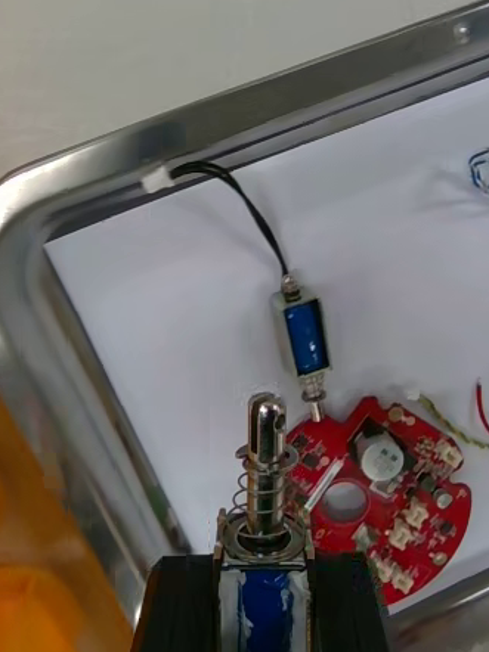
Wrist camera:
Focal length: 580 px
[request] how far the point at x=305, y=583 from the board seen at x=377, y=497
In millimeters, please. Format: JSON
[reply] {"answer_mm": 150}
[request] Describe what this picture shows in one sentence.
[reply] A metal tray lined with white paper holds a red circuit board, a small blue part with black wires and some other loose wires, while a similar blue part with a metal rod and spring is in the foreground.
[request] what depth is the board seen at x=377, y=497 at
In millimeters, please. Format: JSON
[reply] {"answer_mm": 237}
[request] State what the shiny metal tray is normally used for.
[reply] Holding or carrying items
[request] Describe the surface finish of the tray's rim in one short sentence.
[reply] The rim is smooth, shiny, reflective metal.
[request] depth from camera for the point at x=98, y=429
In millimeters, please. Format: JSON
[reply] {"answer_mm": 207}
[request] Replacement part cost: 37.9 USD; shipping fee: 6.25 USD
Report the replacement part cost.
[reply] 37.9 USD
